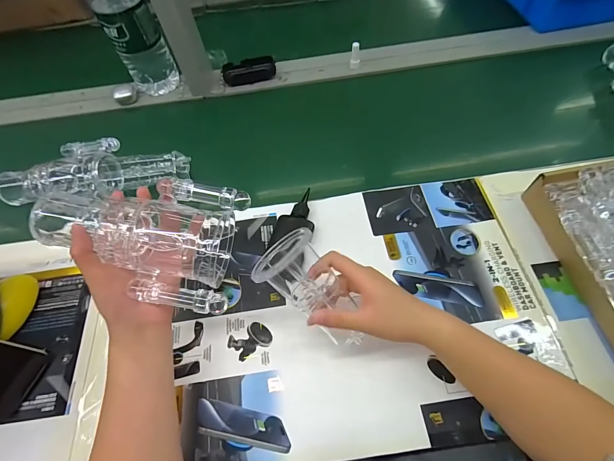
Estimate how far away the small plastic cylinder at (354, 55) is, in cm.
64.4
